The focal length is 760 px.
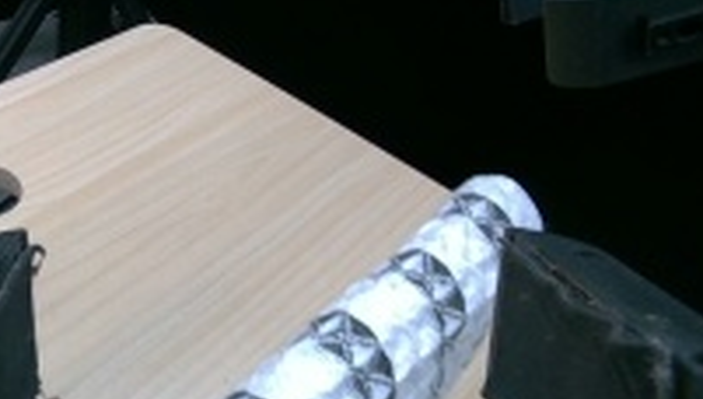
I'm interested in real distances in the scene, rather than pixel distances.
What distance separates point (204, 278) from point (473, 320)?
0.833ft

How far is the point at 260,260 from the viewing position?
0.460m

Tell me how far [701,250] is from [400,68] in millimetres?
507

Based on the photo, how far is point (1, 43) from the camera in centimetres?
135.4

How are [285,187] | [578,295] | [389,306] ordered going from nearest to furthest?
[578,295] → [389,306] → [285,187]

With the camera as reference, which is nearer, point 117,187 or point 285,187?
point 117,187

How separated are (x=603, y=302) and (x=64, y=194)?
1.383 feet

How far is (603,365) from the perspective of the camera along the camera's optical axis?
82 millimetres

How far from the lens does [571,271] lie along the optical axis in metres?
0.092

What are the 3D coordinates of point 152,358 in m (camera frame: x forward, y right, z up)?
(0.383, -0.104, -0.083)

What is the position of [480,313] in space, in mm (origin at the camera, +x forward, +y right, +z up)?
(216, 34, -31)

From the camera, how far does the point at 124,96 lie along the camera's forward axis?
1.787ft

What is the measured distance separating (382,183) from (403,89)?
2.468 ft

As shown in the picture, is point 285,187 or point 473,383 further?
point 285,187

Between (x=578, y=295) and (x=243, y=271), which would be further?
(x=243, y=271)

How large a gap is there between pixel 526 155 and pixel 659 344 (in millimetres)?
1178

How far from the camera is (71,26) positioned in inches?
57.06

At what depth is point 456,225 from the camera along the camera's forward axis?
21.5cm

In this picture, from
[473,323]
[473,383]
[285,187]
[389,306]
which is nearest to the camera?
[389,306]

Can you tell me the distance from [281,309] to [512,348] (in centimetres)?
34.5

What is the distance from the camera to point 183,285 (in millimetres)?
427

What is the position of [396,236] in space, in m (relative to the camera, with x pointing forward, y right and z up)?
(0.513, 0.027, -0.024)

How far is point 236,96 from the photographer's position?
583mm
